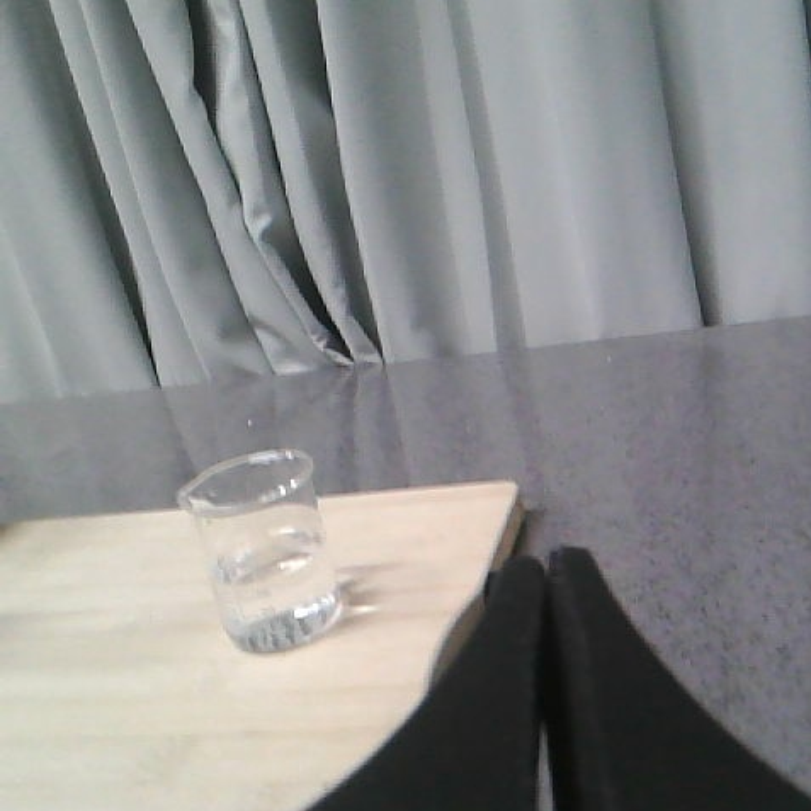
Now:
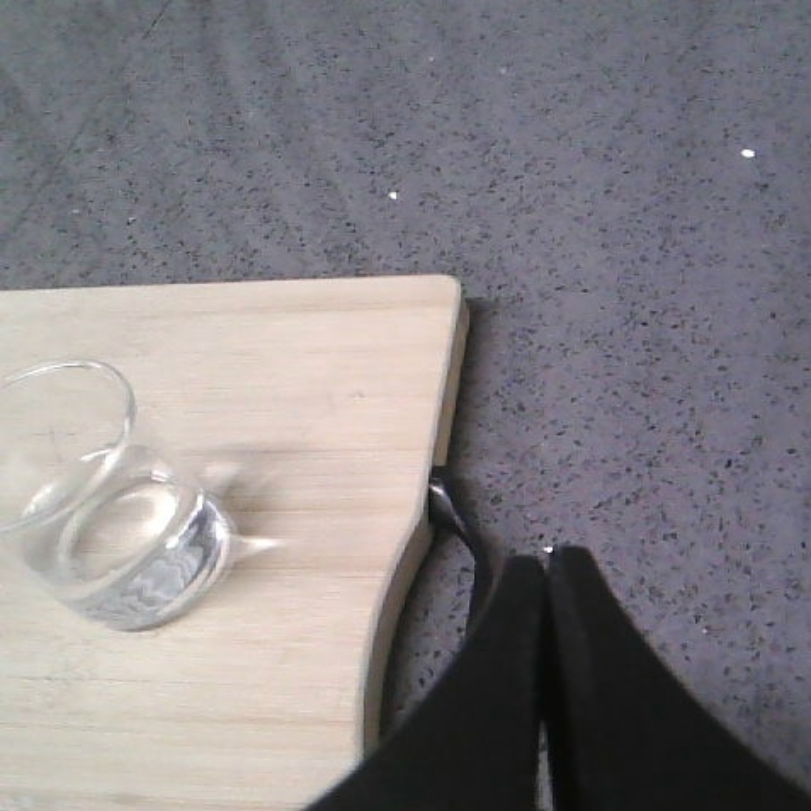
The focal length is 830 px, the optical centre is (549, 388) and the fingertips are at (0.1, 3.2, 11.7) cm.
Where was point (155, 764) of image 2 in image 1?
[275, 713]
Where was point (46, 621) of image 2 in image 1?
[206, 654]
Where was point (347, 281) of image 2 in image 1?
[441, 488]
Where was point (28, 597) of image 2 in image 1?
[198, 642]
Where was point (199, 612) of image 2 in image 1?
[314, 645]
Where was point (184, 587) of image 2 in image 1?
[308, 622]
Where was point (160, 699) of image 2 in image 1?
[282, 684]
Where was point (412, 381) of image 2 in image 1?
[479, 530]
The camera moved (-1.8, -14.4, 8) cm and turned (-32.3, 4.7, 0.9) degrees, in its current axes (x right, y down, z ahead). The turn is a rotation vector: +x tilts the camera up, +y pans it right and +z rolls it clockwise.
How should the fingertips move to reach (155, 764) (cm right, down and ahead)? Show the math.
Match in image 1: (275, 713)
Lens distortion: small
With the camera's turn undone = (275, 713) rotated by (32.3, -4.7, -0.9) degrees = (214, 235)
Shift in y = 235 - 764 = -529 px
Pixels from centre = 235 - 388 = -153 px
Depth = (focal length * move down - pixels from centre * move ahead) / shift = (830 * (-14.4) - (-153) * 8) / (-529) = (-11952 - (-1224)) / (-529) = -10728 / (-529) = 20.3 cm
Right of the camera: about -9.6 cm
Down from the camera: about 9.1 cm
Offset = (right, down, depth) - fingertips = (-9.6, 9.1, 20.3) - (0.1, 3.2, 11.7) = (-9.7, 5.9, 8.6) cm
Would closing now pinch that exact spot? no
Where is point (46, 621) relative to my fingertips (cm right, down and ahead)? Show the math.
Match in image 1: (206, 654)
Lens distortion: small
With the camera's turn undone = (206, 654) rotated by (32.3, -4.7, -0.9) degrees = (130, 180)
Shift in y = 180 - 621 = -441 px
Pixels from centre = 180 - 388 = -208 px
Depth = (focal length * move down - pixels from centre * move ahead) / shift = (830 * (-14.4) - (-208) * 8) / (-441) = (-11952 - (-1664)) / (-441) = -10288 / (-441) = 23.3 cm
Right of the camera: about -13.9 cm
Down from the camera: about 6.5 cm
Offset = (right, down, depth) - fingertips = (-13.9, 6.5, 23.3) - (0.1, 3.2, 11.7) = (-14.0, 3.3, 11.6) cm
Would closing now pinch that exact spot? no
